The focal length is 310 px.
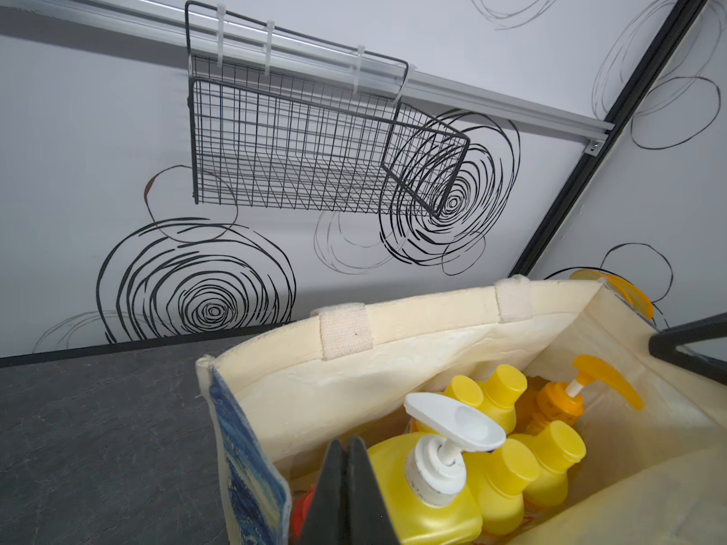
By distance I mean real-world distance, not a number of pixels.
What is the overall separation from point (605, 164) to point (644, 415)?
0.606m

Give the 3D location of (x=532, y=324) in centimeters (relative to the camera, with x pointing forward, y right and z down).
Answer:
(31.1, 16.5, 4.9)

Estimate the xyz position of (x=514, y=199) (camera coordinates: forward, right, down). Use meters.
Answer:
(0.702, 0.332, -0.152)

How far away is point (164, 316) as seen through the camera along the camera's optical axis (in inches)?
19.78

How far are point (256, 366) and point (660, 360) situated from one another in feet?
1.054

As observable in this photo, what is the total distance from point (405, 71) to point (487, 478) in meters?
0.425

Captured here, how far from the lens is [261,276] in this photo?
546 mm

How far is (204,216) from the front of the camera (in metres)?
0.449

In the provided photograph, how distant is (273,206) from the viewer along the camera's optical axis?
19.01 inches

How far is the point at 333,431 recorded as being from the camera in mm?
237

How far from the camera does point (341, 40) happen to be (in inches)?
15.15

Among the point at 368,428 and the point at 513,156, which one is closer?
the point at 368,428

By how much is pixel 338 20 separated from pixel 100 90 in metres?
0.282

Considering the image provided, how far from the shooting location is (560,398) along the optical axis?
0.301m

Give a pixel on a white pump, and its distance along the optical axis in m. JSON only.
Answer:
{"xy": [437, 468], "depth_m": 0.188}

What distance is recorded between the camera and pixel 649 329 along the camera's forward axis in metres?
0.278

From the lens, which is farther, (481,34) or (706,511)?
(481,34)

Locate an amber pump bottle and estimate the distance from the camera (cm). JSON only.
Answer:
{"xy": [558, 405], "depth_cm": 29.8}
